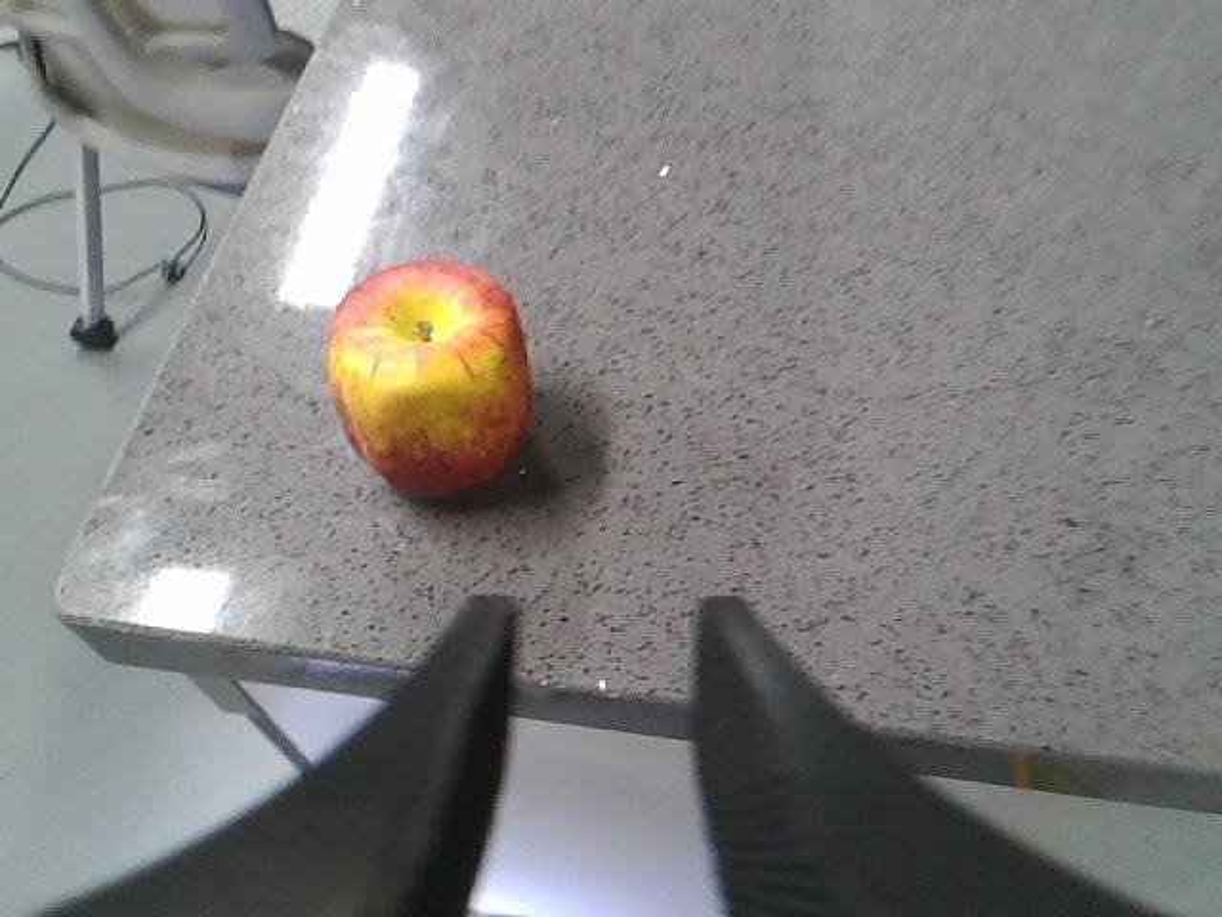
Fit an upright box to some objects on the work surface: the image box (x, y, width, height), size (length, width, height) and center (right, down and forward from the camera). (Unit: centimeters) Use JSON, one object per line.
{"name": "red yellow apple", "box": [328, 260, 205, 235], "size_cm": [6.3, 6.2, 6.7], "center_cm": [-6.0, -2.2, 32.8]}

